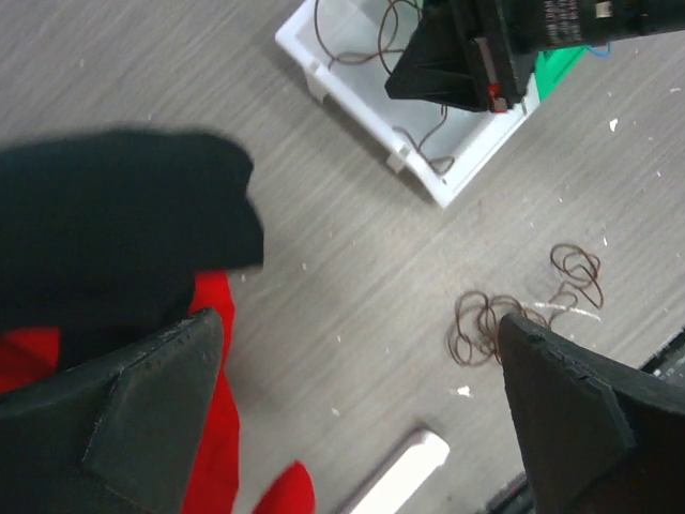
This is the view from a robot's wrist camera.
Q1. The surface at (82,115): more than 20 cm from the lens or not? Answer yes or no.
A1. Yes.

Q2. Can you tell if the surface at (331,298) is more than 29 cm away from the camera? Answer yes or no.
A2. Yes.

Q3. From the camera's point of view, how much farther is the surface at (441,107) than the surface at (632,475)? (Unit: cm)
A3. 33

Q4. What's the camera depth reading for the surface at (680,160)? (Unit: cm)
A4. 41

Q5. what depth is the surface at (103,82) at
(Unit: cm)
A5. 41

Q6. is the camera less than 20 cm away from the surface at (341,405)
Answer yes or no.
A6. No.

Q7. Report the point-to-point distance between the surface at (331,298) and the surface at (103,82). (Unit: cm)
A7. 27

